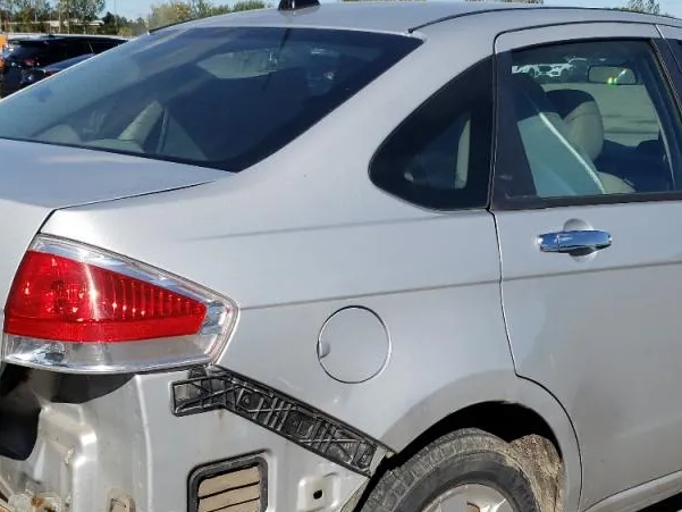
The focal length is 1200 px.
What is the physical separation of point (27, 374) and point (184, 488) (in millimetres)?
436

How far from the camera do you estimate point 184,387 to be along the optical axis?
2.51 m

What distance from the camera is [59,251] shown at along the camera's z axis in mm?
2501

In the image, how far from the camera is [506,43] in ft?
11.2

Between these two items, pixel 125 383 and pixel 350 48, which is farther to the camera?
pixel 350 48

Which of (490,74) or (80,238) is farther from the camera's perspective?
(490,74)

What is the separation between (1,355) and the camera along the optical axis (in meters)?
2.57

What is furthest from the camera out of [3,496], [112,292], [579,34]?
[579,34]

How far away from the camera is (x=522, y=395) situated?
311 cm

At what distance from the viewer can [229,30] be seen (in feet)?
12.6

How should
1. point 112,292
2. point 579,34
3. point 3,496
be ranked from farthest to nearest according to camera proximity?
1. point 579,34
2. point 3,496
3. point 112,292

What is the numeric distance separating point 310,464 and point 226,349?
1.21 feet

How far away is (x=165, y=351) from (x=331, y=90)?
95 cm

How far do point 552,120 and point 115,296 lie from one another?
1.59 m

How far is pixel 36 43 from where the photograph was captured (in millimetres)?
32212

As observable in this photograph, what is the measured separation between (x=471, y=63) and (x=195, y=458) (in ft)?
4.54

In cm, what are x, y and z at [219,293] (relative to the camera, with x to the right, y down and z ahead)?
(-26, 8, 256)

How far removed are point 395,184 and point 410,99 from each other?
263 millimetres

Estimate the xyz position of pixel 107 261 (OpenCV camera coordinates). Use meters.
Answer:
(-0.48, 0.01, 2.49)

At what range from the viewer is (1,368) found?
261 cm

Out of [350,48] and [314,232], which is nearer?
[314,232]

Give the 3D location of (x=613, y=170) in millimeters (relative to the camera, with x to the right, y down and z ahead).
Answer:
(825, -257, 3606)

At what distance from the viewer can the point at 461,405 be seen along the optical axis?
2.94 meters
